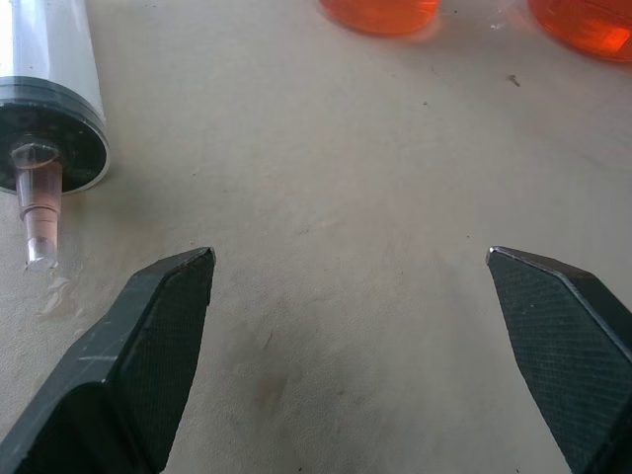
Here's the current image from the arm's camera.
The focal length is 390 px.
Which has more distance from the camera: the surface at (365, 172) or the surface at (473, 100)? Reply in plain English. -> Farther: the surface at (473, 100)
How far is the surface at (31, 116) beyond the surface at (596, 315) as seen from the camera (cm)? Reply in plain English. -> The surface at (31, 116) is farther by 3.6 centimeters.
Let me know the depth of the surface at (222, 151). [cm] Reply in plain English. -> That's 14.2 centimeters.
From the viewpoint of this shot, is the surface at (263, 198) under 30 centimeters away? -> Yes.
Please report the distance between the lens and the surface at (7, 358). [cm] Reply in plain English. -> Depth: 9.6 centimeters.
What's the as-the-crow-flies distance from the surface at (222, 151) to the surface at (473, 100) (cm)? Reply in plain English. -> 12.0 centimeters or so.
